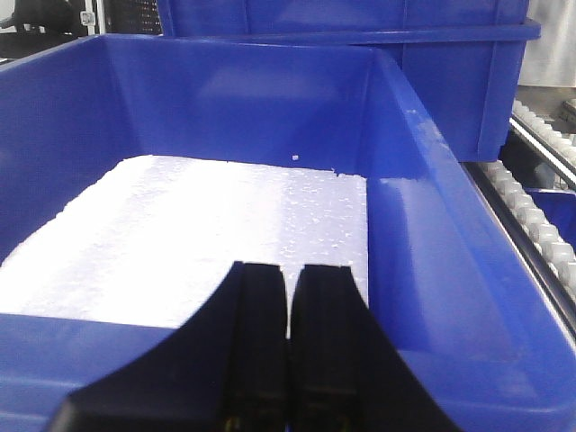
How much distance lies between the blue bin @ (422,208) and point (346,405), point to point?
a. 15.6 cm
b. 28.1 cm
a. 15.6 cm
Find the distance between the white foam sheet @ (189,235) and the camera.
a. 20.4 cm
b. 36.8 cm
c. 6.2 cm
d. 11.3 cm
b. 36.8 cm
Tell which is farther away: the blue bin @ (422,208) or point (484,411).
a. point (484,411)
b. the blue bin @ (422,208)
b. the blue bin @ (422,208)
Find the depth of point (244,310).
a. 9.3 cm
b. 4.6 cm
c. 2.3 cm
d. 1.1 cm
a. 9.3 cm
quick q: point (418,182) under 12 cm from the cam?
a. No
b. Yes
a. No
